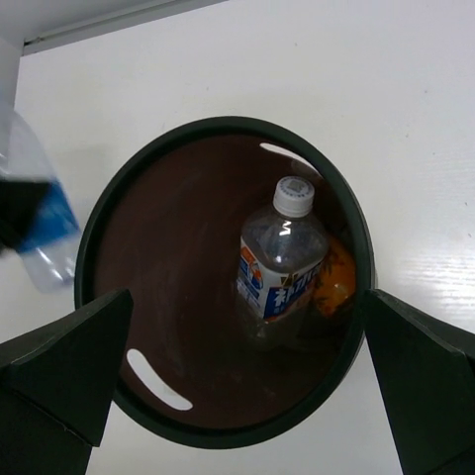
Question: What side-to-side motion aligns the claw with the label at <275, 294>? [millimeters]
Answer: right: 23 mm

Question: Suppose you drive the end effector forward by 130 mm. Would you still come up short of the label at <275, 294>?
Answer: no

